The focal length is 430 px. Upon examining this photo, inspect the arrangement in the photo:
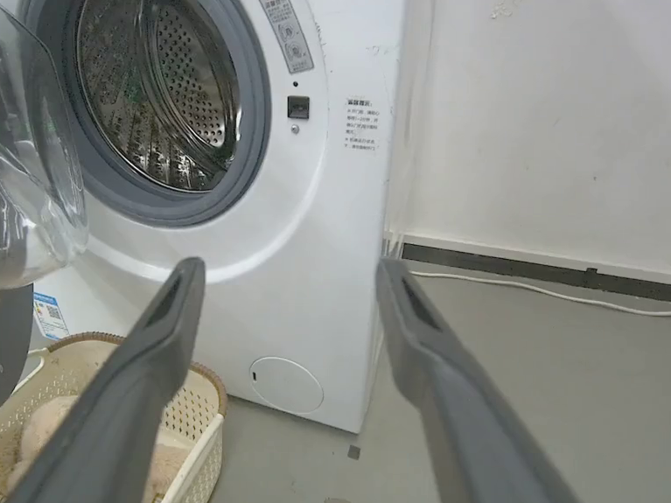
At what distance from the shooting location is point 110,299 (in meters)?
0.63

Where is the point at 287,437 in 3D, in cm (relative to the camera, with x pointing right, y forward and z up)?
(-7.3, 65.1, -28.2)

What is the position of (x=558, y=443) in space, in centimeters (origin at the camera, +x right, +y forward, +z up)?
(32.6, 67.3, -28.3)

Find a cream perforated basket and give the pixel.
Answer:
(198,434)

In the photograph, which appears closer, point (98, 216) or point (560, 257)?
point (98, 216)

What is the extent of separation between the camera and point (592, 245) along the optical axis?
961mm

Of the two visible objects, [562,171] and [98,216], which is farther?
[562,171]

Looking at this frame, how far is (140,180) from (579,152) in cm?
80.0

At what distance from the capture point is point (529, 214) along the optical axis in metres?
0.96

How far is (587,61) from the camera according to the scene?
2.610ft

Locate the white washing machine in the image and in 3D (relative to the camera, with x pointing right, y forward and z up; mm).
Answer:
(325, 224), at (-11, 462, 30)

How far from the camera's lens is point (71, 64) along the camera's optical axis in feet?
1.73

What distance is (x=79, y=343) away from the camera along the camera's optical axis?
1.921 feet

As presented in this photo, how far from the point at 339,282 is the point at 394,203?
0.349 feet

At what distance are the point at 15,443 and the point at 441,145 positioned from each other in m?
0.89

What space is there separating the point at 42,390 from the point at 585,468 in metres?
0.77

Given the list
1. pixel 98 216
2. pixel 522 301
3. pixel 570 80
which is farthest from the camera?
pixel 522 301

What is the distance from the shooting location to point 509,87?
84.4cm

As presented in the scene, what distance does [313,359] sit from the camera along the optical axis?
1.882ft
